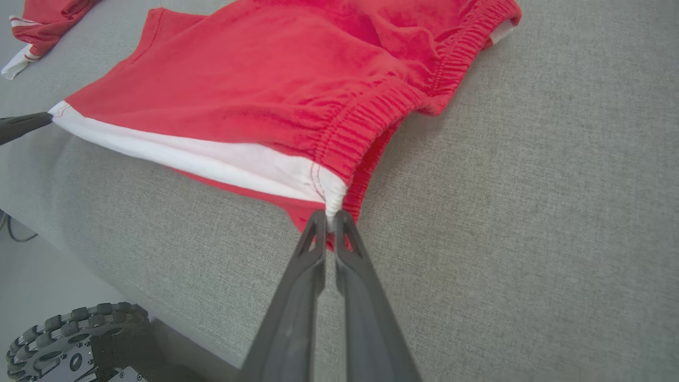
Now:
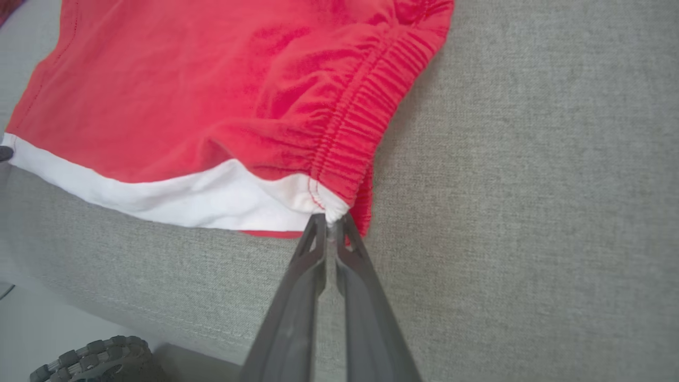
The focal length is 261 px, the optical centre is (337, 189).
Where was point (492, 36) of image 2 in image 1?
[481, 159]
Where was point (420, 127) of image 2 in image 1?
[405, 222]
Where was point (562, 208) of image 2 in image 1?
[496, 318]
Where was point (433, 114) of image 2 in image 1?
[418, 213]
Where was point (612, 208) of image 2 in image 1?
[536, 328]
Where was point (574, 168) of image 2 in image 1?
[515, 288]
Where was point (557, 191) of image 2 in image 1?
[497, 303]
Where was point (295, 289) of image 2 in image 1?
on the gripper
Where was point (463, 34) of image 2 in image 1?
[459, 151]
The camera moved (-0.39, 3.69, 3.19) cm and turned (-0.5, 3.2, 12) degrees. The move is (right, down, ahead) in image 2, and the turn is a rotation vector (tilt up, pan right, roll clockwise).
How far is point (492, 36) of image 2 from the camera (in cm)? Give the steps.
In image 1: (481, 159)
Lens distortion: small
With the camera's turn undone = (481, 159) rotated by (0.5, -3.2, -12) degrees = (454, 131)
Shift in y = 131 - 36 = 95 px
Pixels from centre = 131 - 189 = -58 px
Depth = (focal length * move down - pixels from centre * move ahead) / shift = (261 * 3.69 - (-58) * 3.19) / 95 = (963.09 - (-185.02)) / 95 = 1148.11 / 95 = 12.1 cm
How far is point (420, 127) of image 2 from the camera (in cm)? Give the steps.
In image 1: (405, 222)
Lens distortion: small
With the camera's turn undone = (405, 222) rotated by (0.5, -3.2, -12) degrees = (395, 206)
Shift in y = 206 - 127 = 79 px
Pixels from centre = 206 - 189 = 17 px
Depth = (focal length * move down - pixels from centre * move ahead) / shift = (261 * 3.69 - 17 * 3.19) / 79 = (963.09 - 54.23) / 79 = 908.86 / 79 = 11.5 cm
